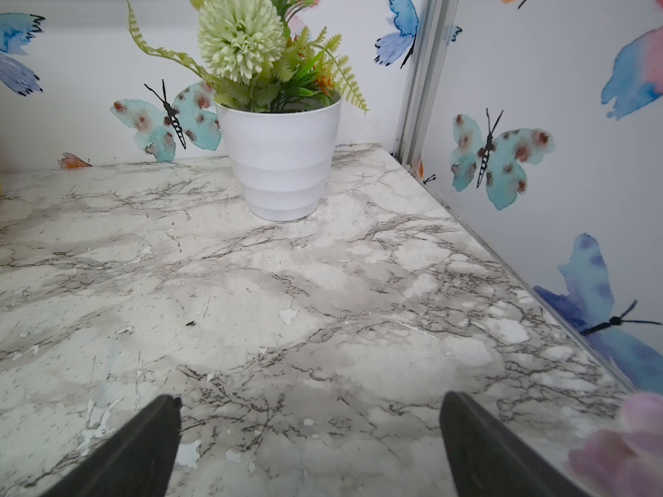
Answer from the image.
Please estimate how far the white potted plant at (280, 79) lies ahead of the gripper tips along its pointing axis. 20.6 centimeters
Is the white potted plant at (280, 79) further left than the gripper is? yes
